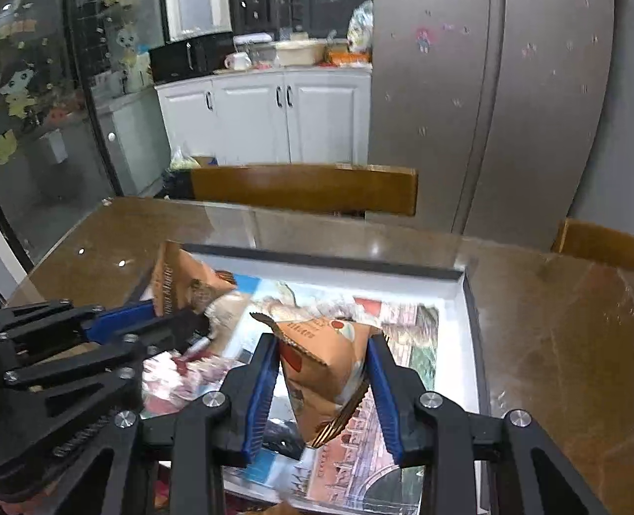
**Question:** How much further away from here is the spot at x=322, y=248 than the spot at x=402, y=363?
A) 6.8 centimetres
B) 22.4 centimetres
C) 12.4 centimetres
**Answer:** C

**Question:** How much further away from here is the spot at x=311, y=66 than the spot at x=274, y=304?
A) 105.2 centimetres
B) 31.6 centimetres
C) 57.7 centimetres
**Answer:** A

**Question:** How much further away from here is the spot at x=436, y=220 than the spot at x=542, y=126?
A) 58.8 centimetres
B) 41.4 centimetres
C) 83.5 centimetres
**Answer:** B

